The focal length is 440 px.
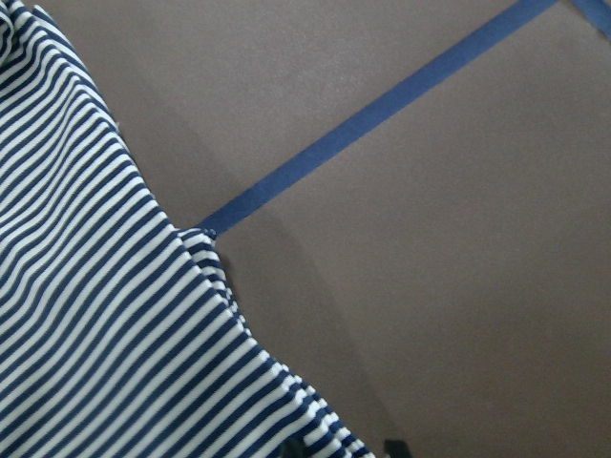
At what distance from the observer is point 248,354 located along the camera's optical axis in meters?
0.147

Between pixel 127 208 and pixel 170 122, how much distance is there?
2.19 inches

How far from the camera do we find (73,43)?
0.722ft

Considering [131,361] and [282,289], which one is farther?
[282,289]

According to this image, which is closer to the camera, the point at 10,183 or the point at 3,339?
the point at 3,339

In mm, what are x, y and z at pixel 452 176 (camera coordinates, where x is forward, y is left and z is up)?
(174, -58, 20)

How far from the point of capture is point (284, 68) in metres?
0.197

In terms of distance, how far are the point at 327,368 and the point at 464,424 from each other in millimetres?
51

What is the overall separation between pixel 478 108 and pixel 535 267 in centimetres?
6.7

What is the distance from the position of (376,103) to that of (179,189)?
92 millimetres

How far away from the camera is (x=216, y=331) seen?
0.149 meters

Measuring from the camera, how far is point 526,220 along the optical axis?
0.166 metres

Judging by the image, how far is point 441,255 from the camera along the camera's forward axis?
16.8 cm

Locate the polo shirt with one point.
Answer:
(115,287)

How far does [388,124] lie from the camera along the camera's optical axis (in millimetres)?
183

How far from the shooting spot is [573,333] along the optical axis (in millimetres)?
155

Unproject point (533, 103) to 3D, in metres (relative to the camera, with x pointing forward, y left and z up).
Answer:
(0.175, -0.090, 0.049)
